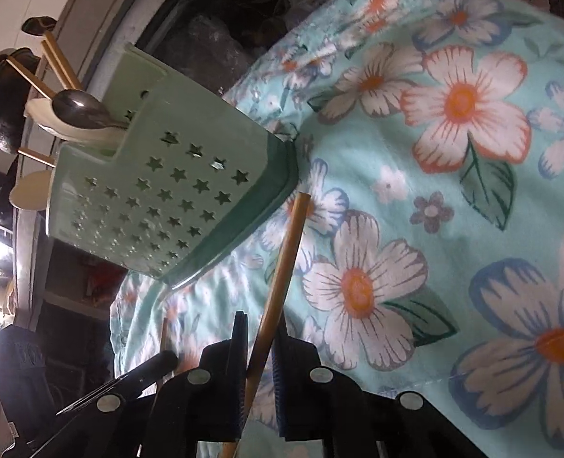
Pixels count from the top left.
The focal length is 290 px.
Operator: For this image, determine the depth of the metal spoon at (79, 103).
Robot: approximately 0.154 metres
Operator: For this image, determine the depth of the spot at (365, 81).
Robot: approximately 0.161 metres
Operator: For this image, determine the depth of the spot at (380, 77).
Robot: approximately 0.150 metres
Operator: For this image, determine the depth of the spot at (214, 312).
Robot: approximately 0.204 metres
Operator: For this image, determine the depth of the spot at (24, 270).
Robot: approximately 0.641 metres
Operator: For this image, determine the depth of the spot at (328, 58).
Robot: approximately 0.204 metres
